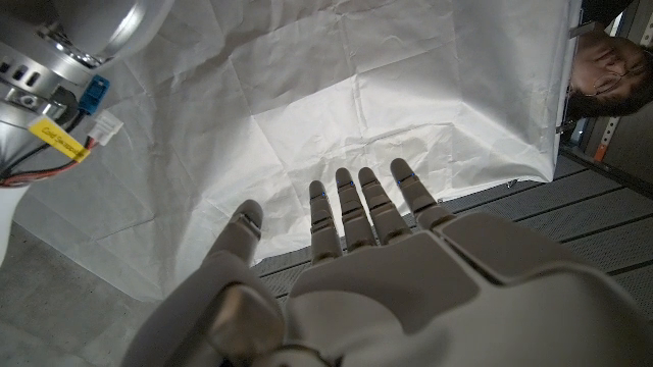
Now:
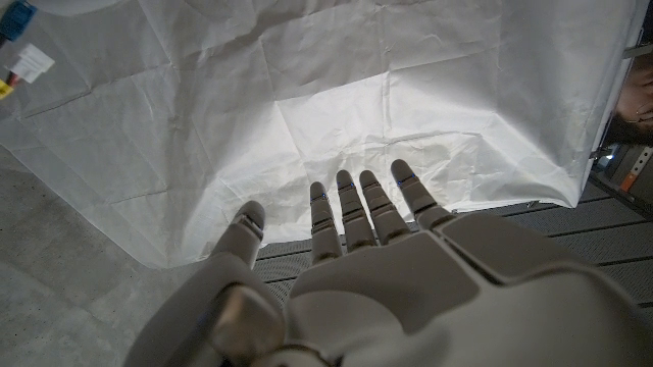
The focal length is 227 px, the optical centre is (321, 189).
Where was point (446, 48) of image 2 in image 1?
[407, 47]
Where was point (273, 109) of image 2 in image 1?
[251, 124]
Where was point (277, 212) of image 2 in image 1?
[267, 225]
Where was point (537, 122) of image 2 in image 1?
[502, 106]
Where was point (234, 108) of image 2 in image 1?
[212, 128]
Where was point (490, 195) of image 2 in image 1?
[470, 180]
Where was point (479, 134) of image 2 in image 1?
[450, 123]
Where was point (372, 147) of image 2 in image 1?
[352, 148]
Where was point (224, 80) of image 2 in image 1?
[200, 101]
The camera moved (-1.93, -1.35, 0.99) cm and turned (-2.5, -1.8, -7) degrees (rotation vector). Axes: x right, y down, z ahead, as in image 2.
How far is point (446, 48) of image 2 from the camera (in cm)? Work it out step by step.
Match in image 1: (407, 47)
Lens distortion: small, but non-square pixels can throw off triangulation
Estimated depth ≈ 45.3 cm
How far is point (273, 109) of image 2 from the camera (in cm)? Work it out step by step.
Match in image 1: (251, 124)
Lens distortion: small, but non-square pixels can throw off triangulation
Estimated depth ≈ 51.8 cm
